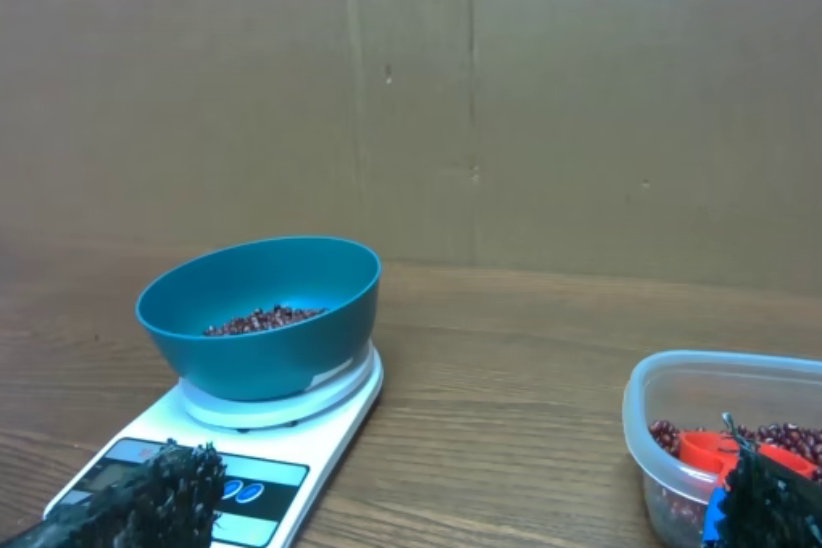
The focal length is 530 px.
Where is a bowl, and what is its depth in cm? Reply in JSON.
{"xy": [300, 271], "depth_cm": 45.6}
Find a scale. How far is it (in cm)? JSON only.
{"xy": [279, 439], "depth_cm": 34.1}
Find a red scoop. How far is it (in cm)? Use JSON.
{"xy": [709, 450], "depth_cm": 27.7}
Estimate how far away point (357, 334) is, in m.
0.36
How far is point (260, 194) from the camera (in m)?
0.69
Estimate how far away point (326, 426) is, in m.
0.35
